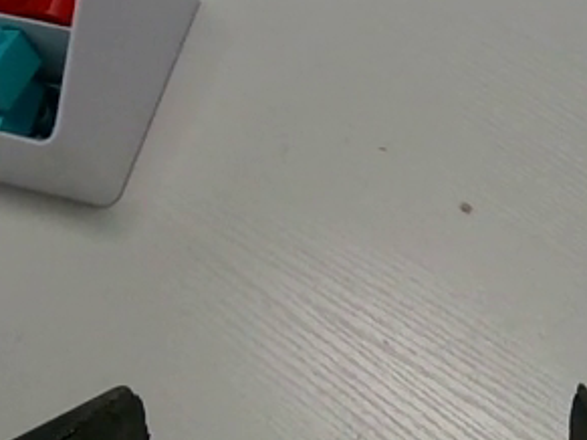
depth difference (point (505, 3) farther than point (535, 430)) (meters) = 0.098
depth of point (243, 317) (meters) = 0.401
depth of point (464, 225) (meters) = 0.400
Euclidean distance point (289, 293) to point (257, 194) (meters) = 0.059
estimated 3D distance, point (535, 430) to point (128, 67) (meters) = 0.270
